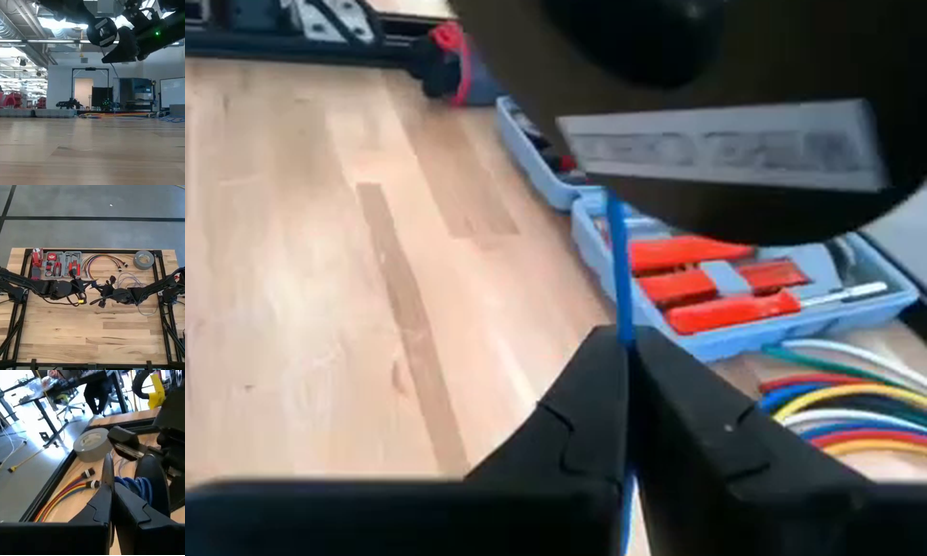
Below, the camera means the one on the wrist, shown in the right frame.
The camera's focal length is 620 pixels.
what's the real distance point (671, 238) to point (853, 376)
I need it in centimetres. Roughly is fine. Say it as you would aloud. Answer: Twelve centimetres
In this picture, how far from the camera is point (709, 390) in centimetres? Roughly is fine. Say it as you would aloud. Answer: Eight centimetres
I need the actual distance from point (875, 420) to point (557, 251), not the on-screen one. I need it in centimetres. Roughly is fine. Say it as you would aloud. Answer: Nineteen centimetres
